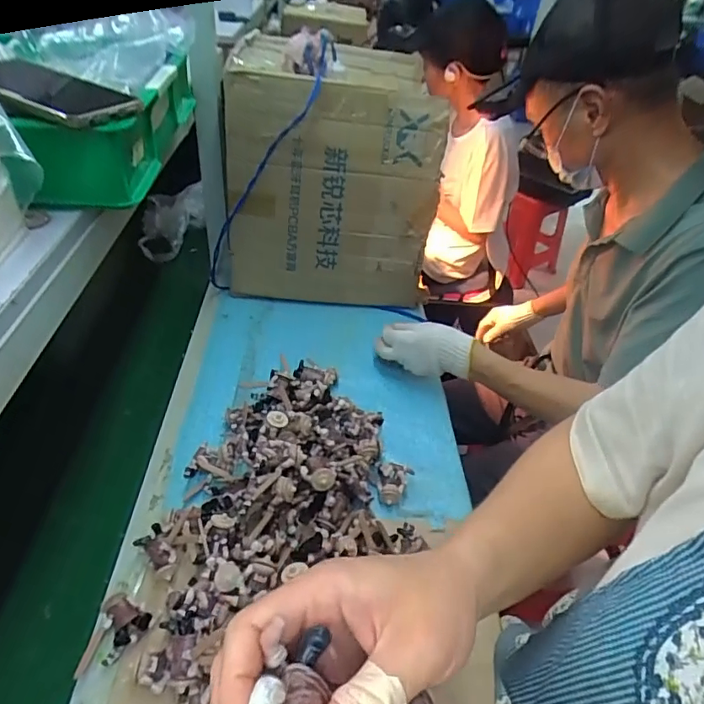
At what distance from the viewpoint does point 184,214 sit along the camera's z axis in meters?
1.153

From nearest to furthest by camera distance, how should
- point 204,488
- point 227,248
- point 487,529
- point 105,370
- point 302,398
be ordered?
point 487,529 < point 204,488 < point 302,398 < point 105,370 < point 227,248

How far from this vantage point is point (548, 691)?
0.260 meters

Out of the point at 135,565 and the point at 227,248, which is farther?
the point at 227,248

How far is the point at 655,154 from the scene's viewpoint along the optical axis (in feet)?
2.523

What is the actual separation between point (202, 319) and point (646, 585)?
2.760ft

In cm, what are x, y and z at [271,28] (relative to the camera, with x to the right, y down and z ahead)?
(-31.6, -127.1, 199.2)

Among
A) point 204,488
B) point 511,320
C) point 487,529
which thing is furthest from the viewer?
point 511,320

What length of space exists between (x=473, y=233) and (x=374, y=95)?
0.708 m

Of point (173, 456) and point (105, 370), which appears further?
point (105, 370)

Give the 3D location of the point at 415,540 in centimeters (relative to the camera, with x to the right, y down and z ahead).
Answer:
(7.6, 22.6, 61.0)

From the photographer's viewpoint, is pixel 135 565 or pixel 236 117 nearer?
pixel 135 565

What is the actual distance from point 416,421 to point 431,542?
0.700ft

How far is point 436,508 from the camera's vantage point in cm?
68.6

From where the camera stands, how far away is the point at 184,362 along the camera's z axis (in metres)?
0.885

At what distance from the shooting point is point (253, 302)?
101.6cm

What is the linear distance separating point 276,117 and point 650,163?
23.03 inches

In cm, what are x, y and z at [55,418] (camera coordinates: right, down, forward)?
(-49.1, 11.1, 83.9)

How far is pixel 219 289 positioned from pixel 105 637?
0.654 metres

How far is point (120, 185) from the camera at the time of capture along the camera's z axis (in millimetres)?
461

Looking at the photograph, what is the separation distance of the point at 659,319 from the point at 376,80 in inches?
29.96

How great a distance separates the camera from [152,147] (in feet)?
1.762

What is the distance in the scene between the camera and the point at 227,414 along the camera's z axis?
2.484 feet
